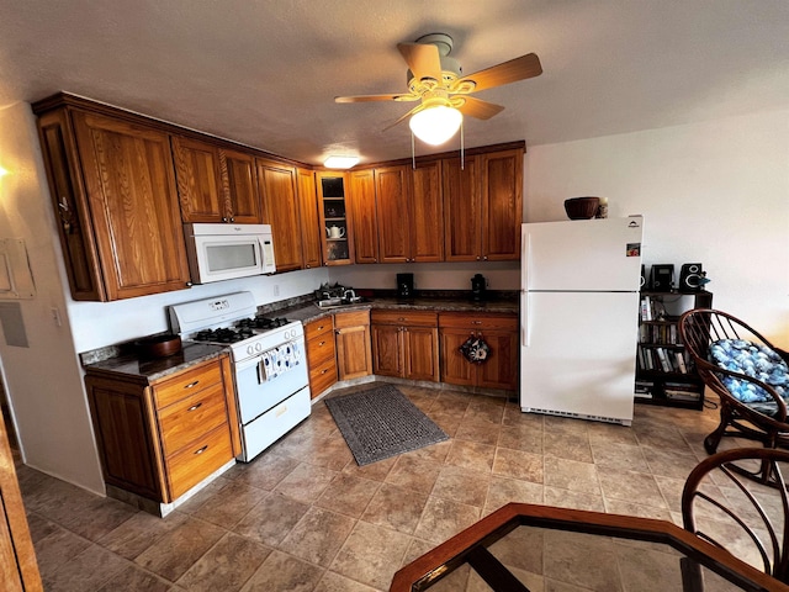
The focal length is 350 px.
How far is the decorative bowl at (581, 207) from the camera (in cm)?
286.1
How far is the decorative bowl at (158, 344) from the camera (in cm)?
233.0
